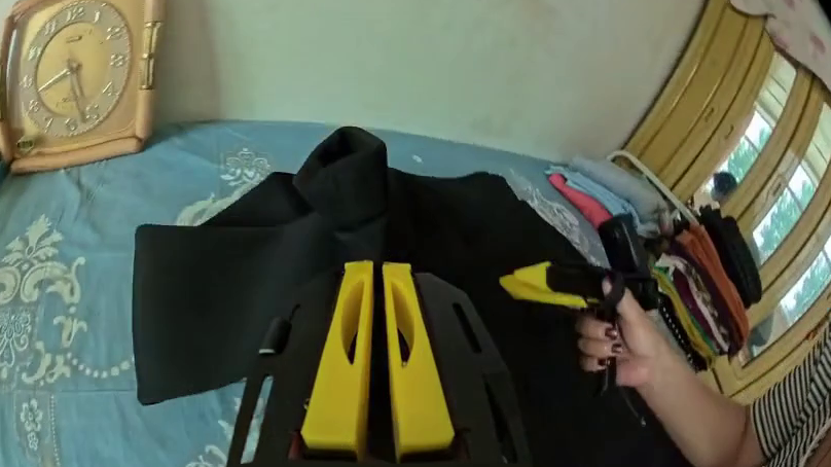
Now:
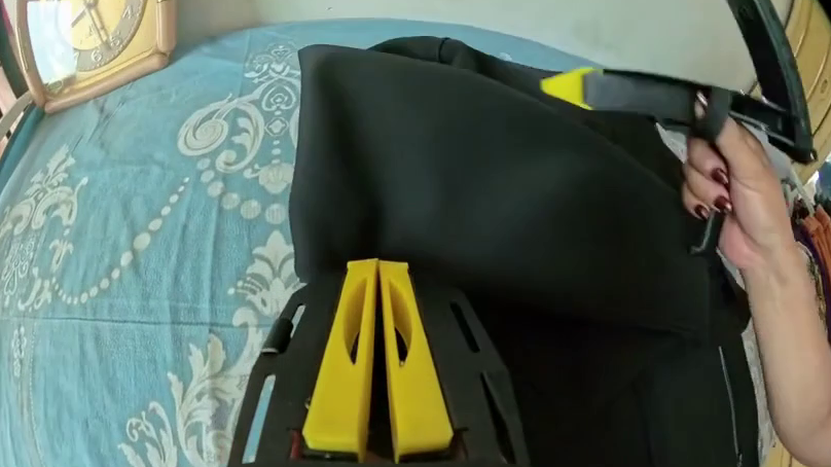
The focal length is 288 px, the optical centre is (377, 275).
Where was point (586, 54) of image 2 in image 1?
[480, 141]
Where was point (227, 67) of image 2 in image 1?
[203, 165]
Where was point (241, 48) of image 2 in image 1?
[211, 146]
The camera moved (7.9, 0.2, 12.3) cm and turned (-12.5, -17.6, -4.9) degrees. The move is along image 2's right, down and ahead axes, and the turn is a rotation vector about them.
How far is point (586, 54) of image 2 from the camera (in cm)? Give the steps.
Same point in image 1: (480, 141)
Lens distortion: too large to triangulate
Estimated depth ~ 51.2 cm
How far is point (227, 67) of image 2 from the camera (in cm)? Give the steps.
Same point in image 1: (203, 165)
Lens distortion: too large to triangulate
Estimated depth ~ 34.7 cm
